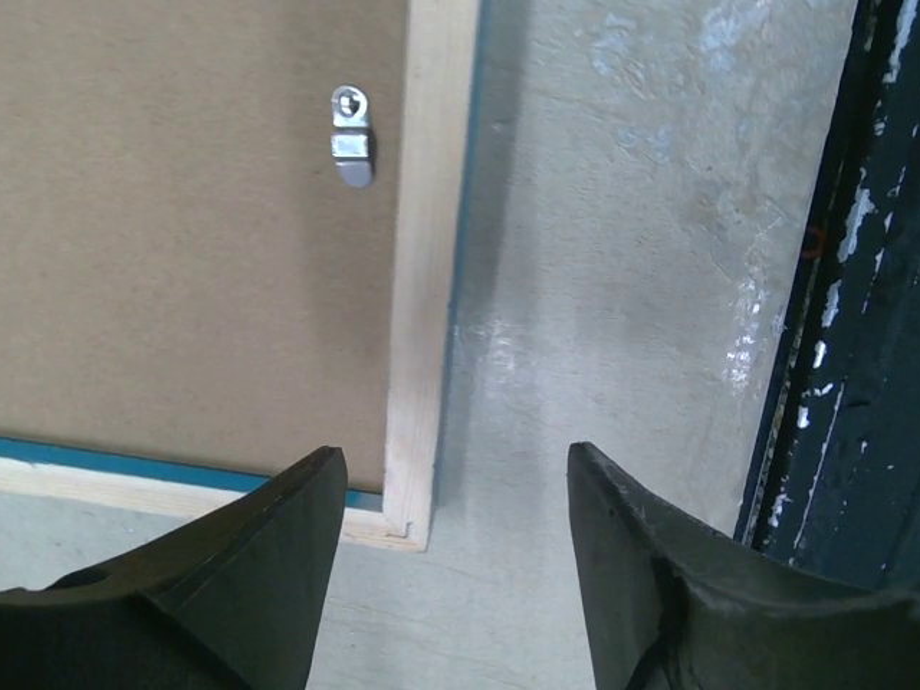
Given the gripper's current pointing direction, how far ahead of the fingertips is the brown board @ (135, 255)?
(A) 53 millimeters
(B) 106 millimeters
(A)
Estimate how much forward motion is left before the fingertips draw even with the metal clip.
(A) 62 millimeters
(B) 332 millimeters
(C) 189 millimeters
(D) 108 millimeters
(A)
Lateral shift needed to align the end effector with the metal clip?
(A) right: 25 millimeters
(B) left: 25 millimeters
(B)
